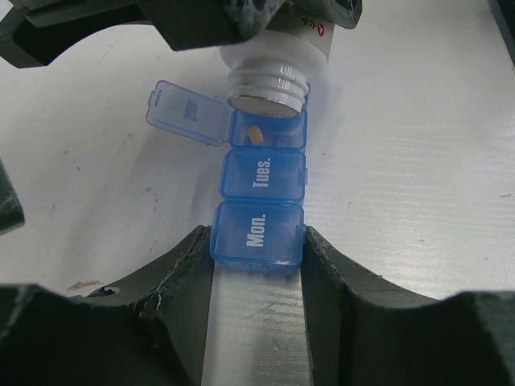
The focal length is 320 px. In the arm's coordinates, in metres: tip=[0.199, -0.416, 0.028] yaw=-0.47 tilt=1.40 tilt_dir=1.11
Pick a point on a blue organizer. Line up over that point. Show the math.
Blue organizer: at (258, 231)
Going straight down, the gripper lands at: (258, 234)
Gap right in the picture ≈ 0.001 m
Gap up in the picture ≈ -0.005 m
Picture right, in the arm's axes = (cos(yaw), sin(yaw)) = (cos(-0.47), sin(-0.47)) = (0.892, -0.453)
Picture up, in the arm's axes = (-sin(yaw), cos(yaw)) = (0.453, 0.892)
Move = gap right · picture right + gap up · picture up = 0.001 · (0.892, -0.453) + (-0.005) · (0.453, 0.892) = (-0.001, -0.005) m
Goal = tip + move = (0.199, -0.416) + (-0.001, -0.005) = (0.198, -0.421) m
Distance to move = √((-0.001)² + (-0.005)²) = 0.005 m
Lined up before the move (within 0.02 m)? 0.005 < 0.02, so yes
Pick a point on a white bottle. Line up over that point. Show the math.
White bottle: at (274, 64)
Going straight down, the gripper lands at: (258, 234)
Gap right in the picture ≈ 0.011 m
Gap up in the picture ≈ 0.051 m
Picture right, in the arm's axes = (cos(yaw), sin(yaw)) = (cos(-0.47), sin(-0.47)) = (0.892, -0.453)
Picture up, in the arm's axes = (-sin(yaw), cos(yaw)) = (0.453, 0.892)
Move = gap right · picture right + gap up · picture up = 0.011 · (0.892, -0.453) + 0.051 · (0.453, 0.892) = (0.033, 0.041) m
Goal = tip + move = (0.199, -0.416) + (0.033, 0.041) = (0.232, -0.375) m
Distance to move = √(0.033² + 0.041²) = 0.053 m
Lined up before the move (within 0.02 m)? 0.053 ≥ 0.02, so no
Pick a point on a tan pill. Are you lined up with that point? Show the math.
Tan pill: at (254, 133)
Going straight down, the gripper lands at: (258, 234)
Gap right in the picture ≈ -0.001 m
Gap up in the picture ≈ 0.046 m
Picture right, in the arm's axes = (cos(yaw), sin(yaw)) = (cos(-0.47), sin(-0.47)) = (0.892, -0.453)
Picture up, in the arm's axes = (-sin(yaw), cos(yaw)) = (0.453, 0.892)
Move = gap right · picture right + gap up · picture up = -0.001 · (0.892, -0.453) + 0.046 · (0.453, 0.892) = (0.020, 0.041) m
Goal = tip + move = (0.199, -0.416) + (0.020, 0.041) = (0.219, -0.375) m
Distance to move = √(0.020² + 0.041²) = 0.046 m
Lined up (within 0.02 m)? 0.046 ≥ 0.02, so no
